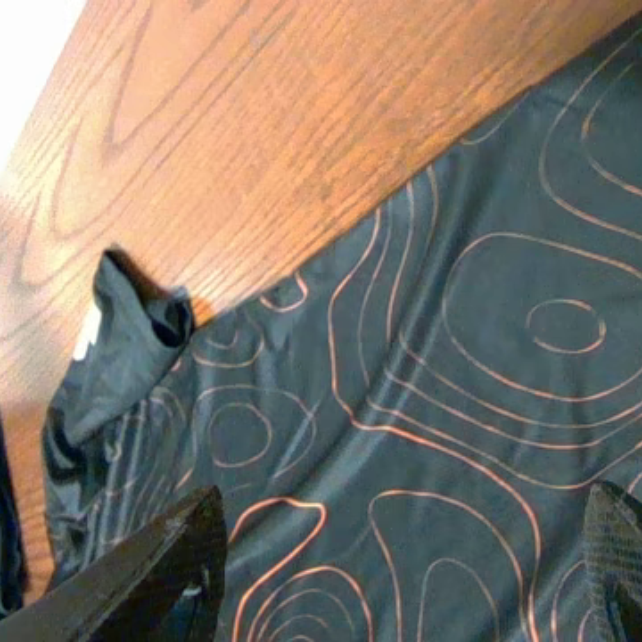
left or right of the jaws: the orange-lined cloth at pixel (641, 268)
right
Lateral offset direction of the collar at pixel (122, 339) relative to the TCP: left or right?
left
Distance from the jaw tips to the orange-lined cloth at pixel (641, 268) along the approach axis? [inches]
4.6
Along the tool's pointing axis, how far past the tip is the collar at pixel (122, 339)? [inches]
11.0
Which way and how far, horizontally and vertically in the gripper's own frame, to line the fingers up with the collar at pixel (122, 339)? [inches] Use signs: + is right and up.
[-7.6, -4.2]
